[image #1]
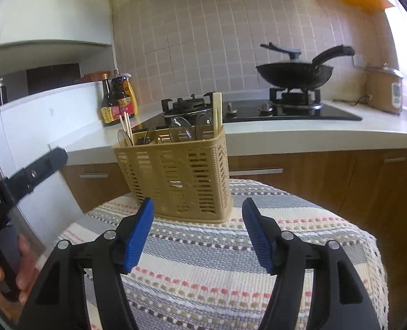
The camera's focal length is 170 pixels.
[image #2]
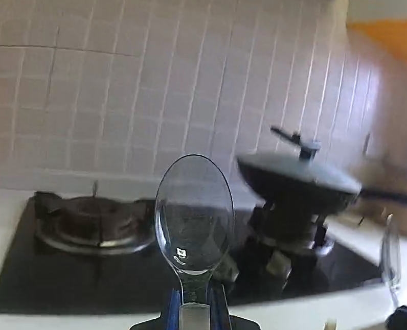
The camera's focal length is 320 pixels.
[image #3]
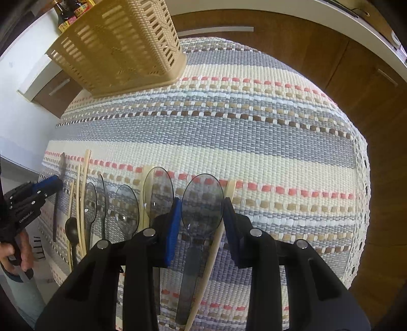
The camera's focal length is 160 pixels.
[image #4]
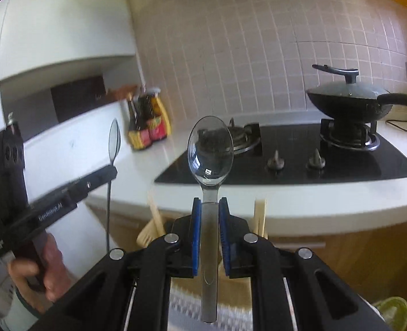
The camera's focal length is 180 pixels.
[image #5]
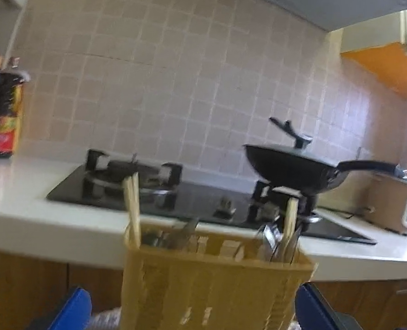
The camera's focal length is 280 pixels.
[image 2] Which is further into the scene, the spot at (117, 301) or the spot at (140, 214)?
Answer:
spot at (140, 214)
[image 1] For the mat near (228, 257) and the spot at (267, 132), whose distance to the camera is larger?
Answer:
spot at (267, 132)
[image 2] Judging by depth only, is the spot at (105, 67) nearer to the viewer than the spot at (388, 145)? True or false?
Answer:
True.
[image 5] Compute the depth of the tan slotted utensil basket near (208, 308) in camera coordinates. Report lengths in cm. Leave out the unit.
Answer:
23.3
